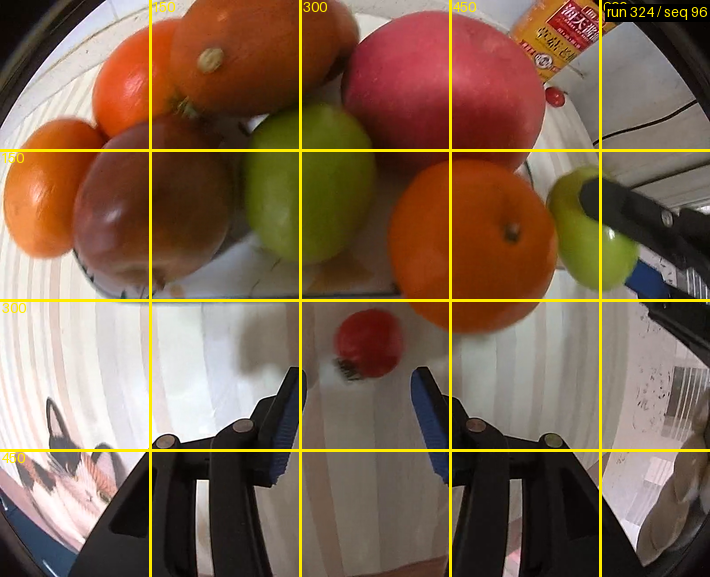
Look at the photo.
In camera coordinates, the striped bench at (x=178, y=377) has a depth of 4.5 inches.
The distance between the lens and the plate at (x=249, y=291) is 4.9 inches.
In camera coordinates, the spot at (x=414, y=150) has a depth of 3.8 inches.
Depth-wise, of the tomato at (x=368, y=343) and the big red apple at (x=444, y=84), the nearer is the big red apple.
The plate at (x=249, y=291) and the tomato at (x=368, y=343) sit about 2.4 inches from each other.
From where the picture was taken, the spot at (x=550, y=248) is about 2.8 inches away.
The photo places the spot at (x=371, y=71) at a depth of 2.9 inches.
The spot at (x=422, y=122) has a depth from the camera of 3.3 inches.
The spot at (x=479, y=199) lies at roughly 2.7 inches from the camera.
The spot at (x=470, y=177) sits 2.8 inches from the camera.
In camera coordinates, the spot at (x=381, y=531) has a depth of 5.3 inches.
